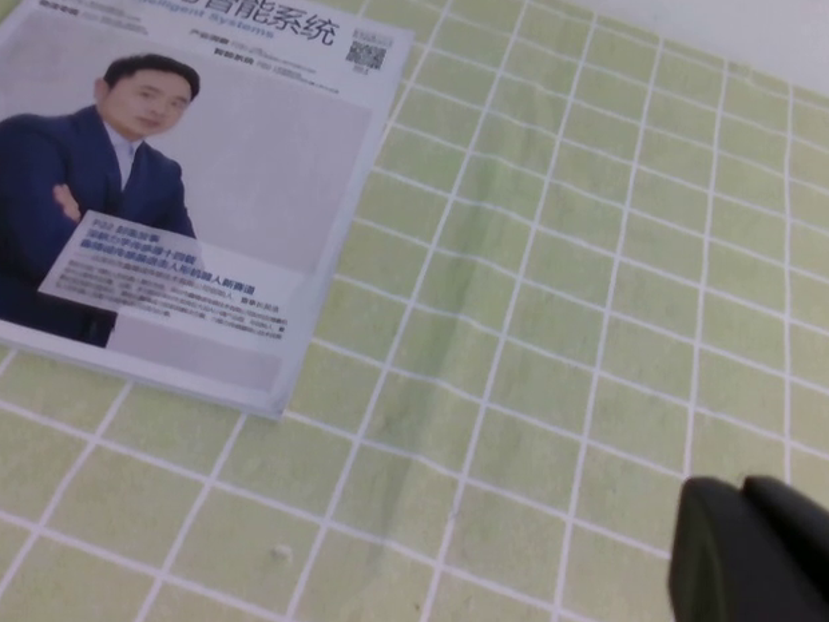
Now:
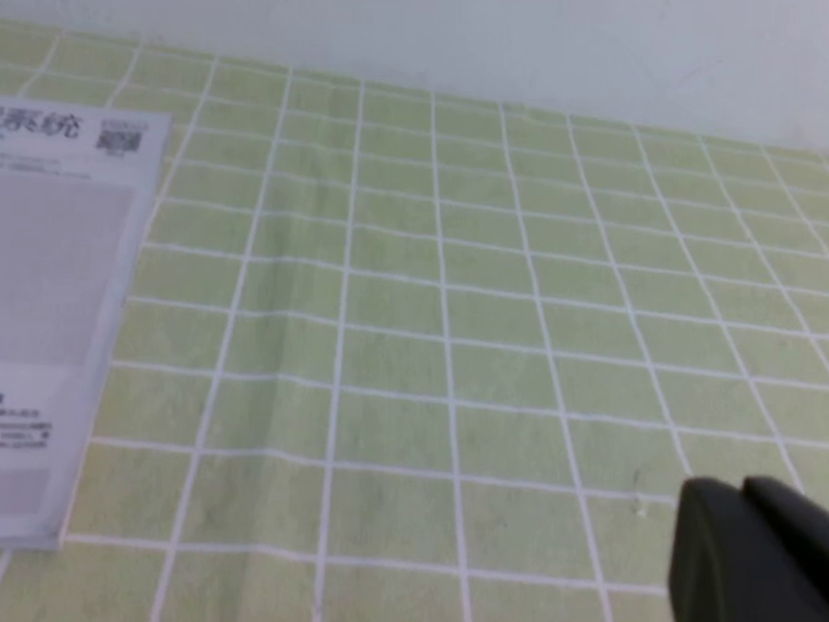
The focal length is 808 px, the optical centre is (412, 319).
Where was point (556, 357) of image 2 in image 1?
[702, 350]
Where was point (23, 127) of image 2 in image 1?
[289, 27]
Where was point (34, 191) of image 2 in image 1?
[292, 99]
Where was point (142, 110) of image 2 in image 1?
[389, 22]
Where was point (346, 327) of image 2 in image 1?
[523, 282]
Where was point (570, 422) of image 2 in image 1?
[696, 414]
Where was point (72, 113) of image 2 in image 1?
[330, 17]
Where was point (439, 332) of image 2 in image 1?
[602, 303]
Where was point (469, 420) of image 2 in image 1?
[608, 393]
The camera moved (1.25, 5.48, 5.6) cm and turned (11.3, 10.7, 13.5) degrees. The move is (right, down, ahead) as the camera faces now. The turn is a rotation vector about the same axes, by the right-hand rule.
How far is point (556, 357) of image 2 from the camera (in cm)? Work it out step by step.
Match in image 1: (702, 350)
Lens distortion: small
Without the rotation = (702, 350) rotated by (-11.3, -10.7, -13.5) degrees = (563, 456)
Shift in y = 456 - 357 = 99 px
Pixels from centre = 456 - 319 = 137 px
Depth = (focal length * move down - pixels from centre * move ahead) / shift = (808 * 5.48 - 137 * 5.6) / 99 = (4427.84 - 767.2) / 99 = 3660.64 / 99 = 37.0 cm
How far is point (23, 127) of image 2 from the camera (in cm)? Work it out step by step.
Match in image 1: (289, 27)
Lens distortion: small
Without the rotation = (289, 27) rotated by (-11.3, -10.7, -13.5) degrees = (91, 240)
Shift in y = 240 - 127 = 113 px
Pixels from centre = 240 - 319 = -79 px
Depth = (focal length * move down - pixels from centre * move ahead) / shift = (808 * 5.48 - (-79) * 5.6) / 113 = (4427.84 - (-442.4)) / 113 = 4870.24 / 113 = 43.1 cm
